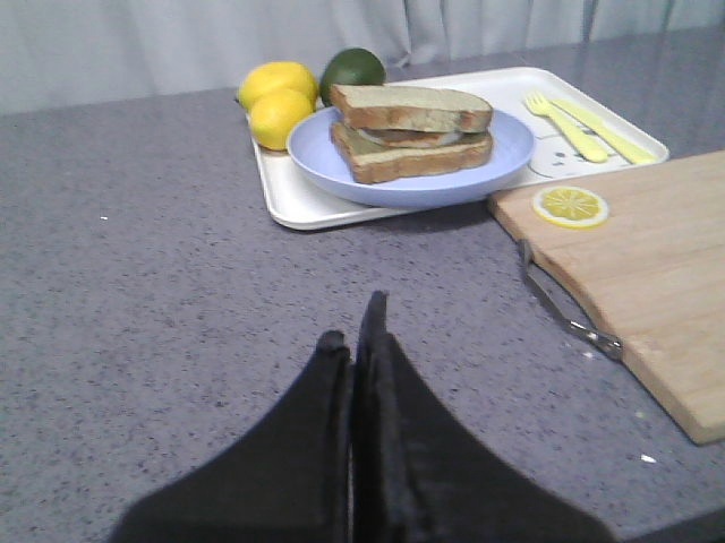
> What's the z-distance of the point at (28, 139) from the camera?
about 0.619 m
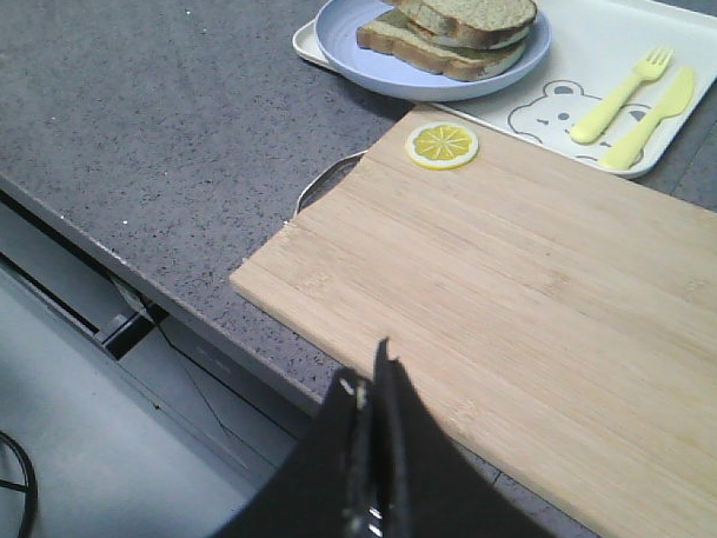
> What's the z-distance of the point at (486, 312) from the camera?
about 0.367 m
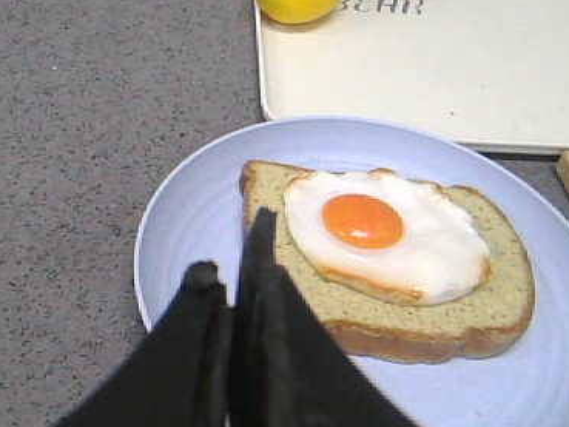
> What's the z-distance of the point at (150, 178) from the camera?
about 0.435 m
